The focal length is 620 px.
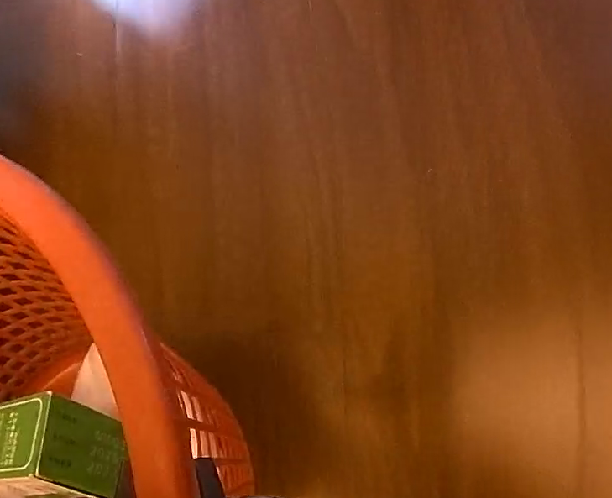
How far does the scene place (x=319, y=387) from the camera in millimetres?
367

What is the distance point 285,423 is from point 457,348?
113 mm

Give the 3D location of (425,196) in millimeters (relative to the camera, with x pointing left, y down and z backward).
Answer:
(-74, -33, -375)

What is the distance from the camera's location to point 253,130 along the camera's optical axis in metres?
0.40

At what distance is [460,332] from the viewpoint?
0.36m

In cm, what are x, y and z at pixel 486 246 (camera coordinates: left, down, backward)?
(-10.9, -0.4, -36.3)

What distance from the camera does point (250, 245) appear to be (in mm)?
389

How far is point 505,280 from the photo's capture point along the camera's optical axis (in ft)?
1.18

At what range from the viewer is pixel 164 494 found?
9.2 cm

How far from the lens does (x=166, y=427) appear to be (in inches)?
3.81

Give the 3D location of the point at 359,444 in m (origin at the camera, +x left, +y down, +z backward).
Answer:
(-0.035, 0.115, -0.358)

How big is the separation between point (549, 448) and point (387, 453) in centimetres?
10.0

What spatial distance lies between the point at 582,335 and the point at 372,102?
0.626ft

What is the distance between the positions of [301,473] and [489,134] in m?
0.24

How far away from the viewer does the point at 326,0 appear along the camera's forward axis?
40.7 centimetres

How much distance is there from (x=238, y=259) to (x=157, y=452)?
0.30 metres

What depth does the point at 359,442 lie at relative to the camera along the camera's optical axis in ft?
1.17

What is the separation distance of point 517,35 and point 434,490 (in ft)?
0.95
